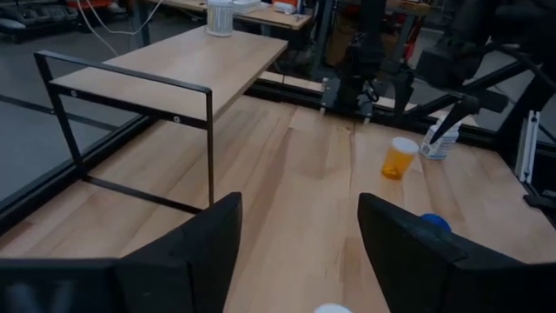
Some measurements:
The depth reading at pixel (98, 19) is 354.8 cm.
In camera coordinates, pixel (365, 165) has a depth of 52.8 cm.
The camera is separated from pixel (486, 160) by 60.5 cm.
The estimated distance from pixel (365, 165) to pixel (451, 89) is 18.9 cm.
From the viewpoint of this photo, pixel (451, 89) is 40.6 cm away.
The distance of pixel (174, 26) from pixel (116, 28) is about 77.7 cm.
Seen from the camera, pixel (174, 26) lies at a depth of 365.2 cm.
